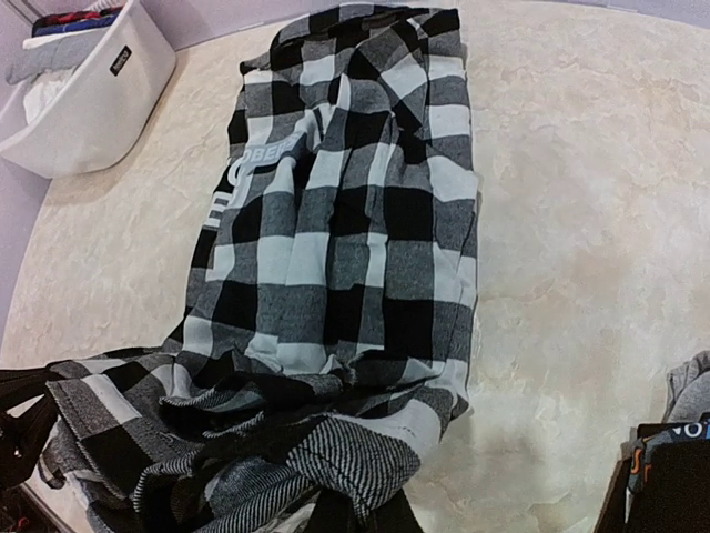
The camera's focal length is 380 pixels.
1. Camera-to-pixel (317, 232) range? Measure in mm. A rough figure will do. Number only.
268
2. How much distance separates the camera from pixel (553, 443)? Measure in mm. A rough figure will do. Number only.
211
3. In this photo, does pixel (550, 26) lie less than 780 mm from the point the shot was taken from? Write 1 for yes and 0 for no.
1
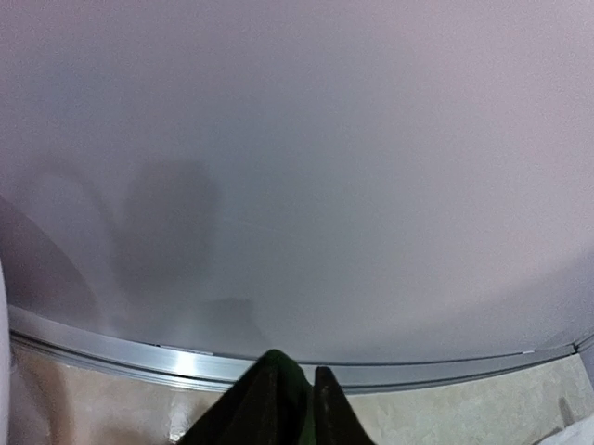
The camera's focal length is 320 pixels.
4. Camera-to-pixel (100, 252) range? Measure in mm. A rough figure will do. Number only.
134
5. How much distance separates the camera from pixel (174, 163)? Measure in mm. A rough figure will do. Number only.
104
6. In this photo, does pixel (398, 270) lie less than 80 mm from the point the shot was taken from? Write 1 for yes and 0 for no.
0
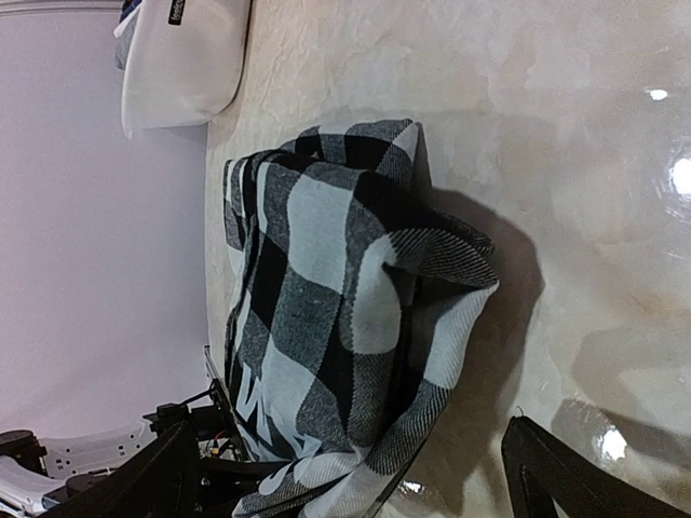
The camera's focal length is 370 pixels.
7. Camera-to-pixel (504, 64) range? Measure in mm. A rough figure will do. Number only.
117
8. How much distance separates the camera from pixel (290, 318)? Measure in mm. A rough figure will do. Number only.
155
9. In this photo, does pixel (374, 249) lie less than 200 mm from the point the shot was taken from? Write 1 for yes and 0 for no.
1
